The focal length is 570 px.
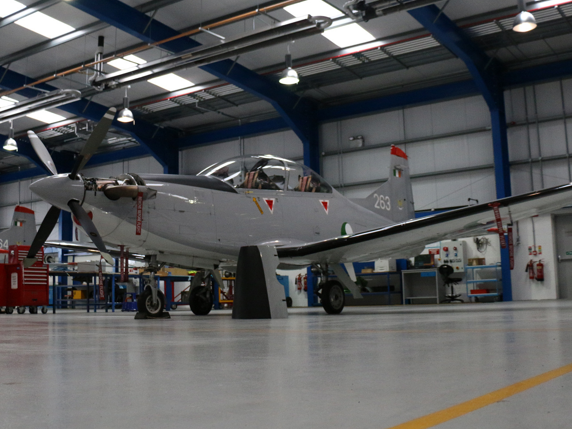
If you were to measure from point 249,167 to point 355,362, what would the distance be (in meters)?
6.81

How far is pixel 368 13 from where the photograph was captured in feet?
37.6

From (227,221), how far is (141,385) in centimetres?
667

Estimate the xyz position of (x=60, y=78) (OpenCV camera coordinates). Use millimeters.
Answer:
(-8027, -4833, 20290)

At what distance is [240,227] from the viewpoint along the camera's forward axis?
27.8ft

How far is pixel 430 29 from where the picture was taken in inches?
594

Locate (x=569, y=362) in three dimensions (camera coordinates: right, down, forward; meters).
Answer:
(1.00, 0.52, 1.97)

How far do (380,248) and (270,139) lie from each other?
1605 centimetres

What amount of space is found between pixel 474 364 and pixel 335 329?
8.66ft

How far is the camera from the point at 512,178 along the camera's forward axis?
19.5 meters

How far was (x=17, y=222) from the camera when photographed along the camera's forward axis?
16.7 meters

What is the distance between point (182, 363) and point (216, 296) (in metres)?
18.5

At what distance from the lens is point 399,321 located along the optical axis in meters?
5.81

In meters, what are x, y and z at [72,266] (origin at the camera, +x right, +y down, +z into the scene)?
(-7.18, 1.75, 19.08)

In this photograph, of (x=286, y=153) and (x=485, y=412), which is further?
(x=286, y=153)

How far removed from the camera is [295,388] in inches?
62.3

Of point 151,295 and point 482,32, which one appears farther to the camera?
point 482,32

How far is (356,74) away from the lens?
2020cm

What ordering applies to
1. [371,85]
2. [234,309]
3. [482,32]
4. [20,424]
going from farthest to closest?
[371,85]
[482,32]
[234,309]
[20,424]

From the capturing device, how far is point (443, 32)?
15605mm

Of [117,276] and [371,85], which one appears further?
[371,85]

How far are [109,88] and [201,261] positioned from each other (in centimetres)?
861

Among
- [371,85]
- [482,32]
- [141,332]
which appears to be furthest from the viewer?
[371,85]
